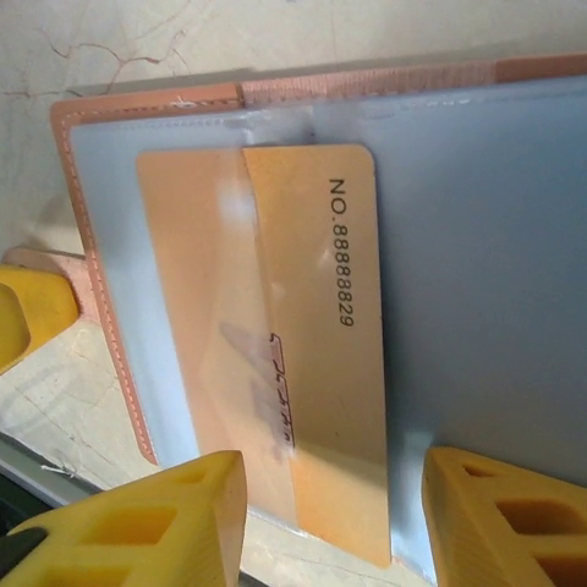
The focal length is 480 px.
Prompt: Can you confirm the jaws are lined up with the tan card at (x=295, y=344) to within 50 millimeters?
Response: yes

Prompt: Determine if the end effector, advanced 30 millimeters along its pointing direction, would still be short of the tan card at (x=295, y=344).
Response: no

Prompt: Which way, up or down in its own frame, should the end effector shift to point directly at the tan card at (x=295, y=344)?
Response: up

